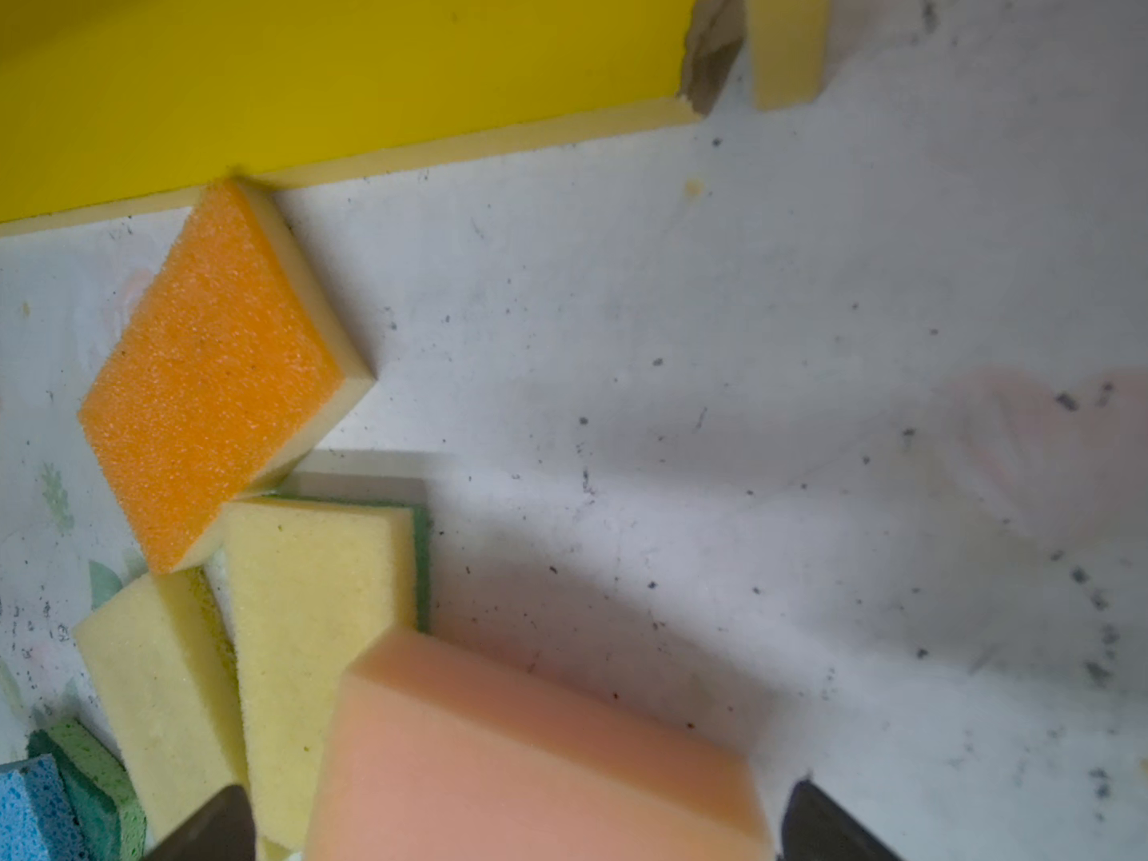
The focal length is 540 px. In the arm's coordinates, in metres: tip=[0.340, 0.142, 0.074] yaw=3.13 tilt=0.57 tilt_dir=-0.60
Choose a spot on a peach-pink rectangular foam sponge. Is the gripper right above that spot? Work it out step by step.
Peach-pink rectangular foam sponge: at (528, 823)
Going straight down, the gripper lands at: (616, 668)
Gap right in the image: about -0.008 m
Gap up in the image: about -0.021 m
Image right, in the arm's axes = (cos(yaw), sin(yaw)) = (cos(3.13), sin(3.13)) = (-1.000, 0.012)
Image up, in the arm's axes = (-sin(yaw), cos(yaw)) = (-0.012, -1.000)
Move = gap right * image right + gap up * image up = -0.008 * (-1.000, 0.012) + (-0.021) * (-0.012, -1.000) = (0.008, 0.021) m
New position = tip + move = (0.340, 0.142) + (0.008, 0.021) = (0.348, 0.163) m
Distance to move = sqrt(0.008^2 + 0.021^2) = 0.022 m
Lined up (within 0.02 m)? 0.022 >= 0.02, so no
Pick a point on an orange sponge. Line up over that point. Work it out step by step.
Orange sponge: at (236, 373)
Going straight down, the gripper lands at: (616, 668)
Gap right in the image: about -0.116 m
Gap up in the image: about 0.076 m
Image right, in the arm's axes = (cos(yaw), sin(yaw)) = (cos(3.13), sin(3.13)) = (-1.000, 0.012)
Image up, in the arm's axes = (-sin(yaw), cos(yaw)) = (-0.012, -1.000)
Move = gap right * image right + gap up * image up = -0.116 * (-1.000, 0.012) + 0.076 * (-0.012, -1.000) = (0.115, -0.077) m
New position = tip + move = (0.340, 0.142) + (0.115, -0.077) = (0.455, 0.065) m
Distance to move = sqrt(0.115^2 + (-0.077)^2) = 0.138 m
Lined up to begin with (within 0.02 m)? 0.138 >= 0.02, so no
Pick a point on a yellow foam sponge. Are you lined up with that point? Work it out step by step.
Yellow foam sponge: at (155, 650)
Going straight down, the gripper lands at: (616, 668)
Gap right in the image: about -0.176 m
Gap up in the image: about -0.020 m, ignoring height (the point only appears above the landing spot because of the viewpoint)
Image right, in the arm's axes = (cos(yaw), sin(yaw)) = (cos(3.13), sin(3.13)) = (-1.000, 0.012)
Image up, in the arm's axes = (-sin(yaw), cos(yaw)) = (-0.012, -1.000)
Move = gap right * image right + gap up * image up = -0.176 * (-1.000, 0.012) + (-0.020) * (-0.012, -1.000) = (0.176, 0.018) m
New position = tip + move = (0.340, 0.142) + (0.176, 0.018) = (0.516, 0.160) m
Distance to move = sqrt(0.176^2 + 0.018^2) = 0.177 m
Lined up (within 0.02 m)? 0.177 >= 0.02, so no
